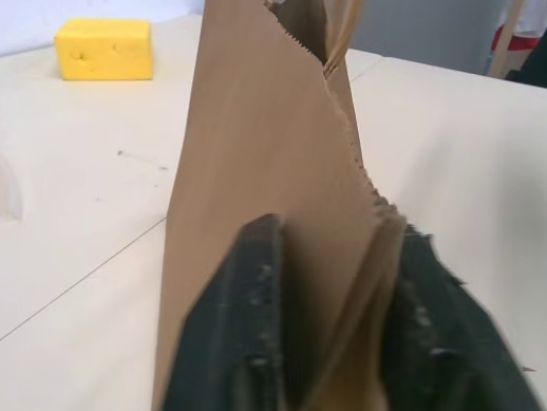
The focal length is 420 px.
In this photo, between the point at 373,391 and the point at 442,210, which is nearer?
the point at 373,391

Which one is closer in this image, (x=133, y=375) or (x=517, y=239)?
(x=133, y=375)

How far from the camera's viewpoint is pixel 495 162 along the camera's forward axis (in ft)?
1.25

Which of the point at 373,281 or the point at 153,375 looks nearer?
the point at 373,281

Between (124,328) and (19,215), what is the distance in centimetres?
12.6

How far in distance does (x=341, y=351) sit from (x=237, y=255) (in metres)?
0.02

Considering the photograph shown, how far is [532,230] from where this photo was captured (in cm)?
29.8

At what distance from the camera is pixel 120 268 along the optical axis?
0.810ft

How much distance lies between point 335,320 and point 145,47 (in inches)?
18.58

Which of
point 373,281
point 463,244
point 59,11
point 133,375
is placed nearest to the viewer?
point 373,281

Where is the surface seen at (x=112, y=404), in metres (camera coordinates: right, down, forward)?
(-0.069, 0.085, 0.182)

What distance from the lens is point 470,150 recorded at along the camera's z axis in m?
0.40

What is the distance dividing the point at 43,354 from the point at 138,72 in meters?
0.36

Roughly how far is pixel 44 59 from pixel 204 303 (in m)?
0.57

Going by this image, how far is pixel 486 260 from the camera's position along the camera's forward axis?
271mm

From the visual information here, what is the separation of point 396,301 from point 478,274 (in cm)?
23.1

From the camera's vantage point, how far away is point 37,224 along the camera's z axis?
0.901 feet

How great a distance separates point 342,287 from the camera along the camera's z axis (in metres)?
0.07

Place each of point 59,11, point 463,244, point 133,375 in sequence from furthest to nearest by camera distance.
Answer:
1. point 59,11
2. point 463,244
3. point 133,375

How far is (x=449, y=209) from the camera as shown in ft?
1.03

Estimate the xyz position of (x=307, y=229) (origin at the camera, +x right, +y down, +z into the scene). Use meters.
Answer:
(0.006, 0.005, 0.078)

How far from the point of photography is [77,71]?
0.47m

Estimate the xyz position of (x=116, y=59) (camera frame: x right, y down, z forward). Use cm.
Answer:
(-17.5, -16.3, 46.8)
